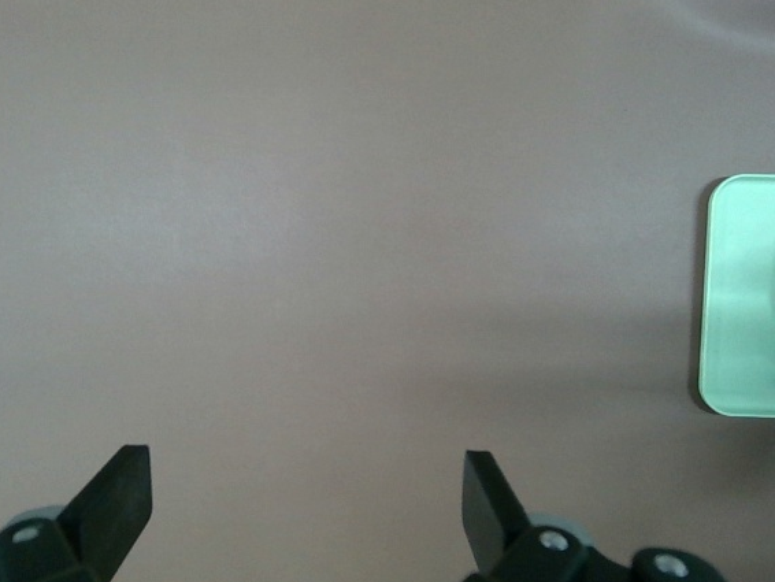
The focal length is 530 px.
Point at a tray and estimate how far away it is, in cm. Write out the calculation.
Pixel: (741, 295)
Edges: (735, 175), (735, 416)
Apparent size = 416 - 175 = 241 px
Real size ≈ 26.5 cm
Distance = focal length * real size / apparent size = 530 * 26.5 / 241 = 58.3 cm
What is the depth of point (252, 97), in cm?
60.3
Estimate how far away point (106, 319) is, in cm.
61.7
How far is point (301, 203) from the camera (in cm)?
60.4
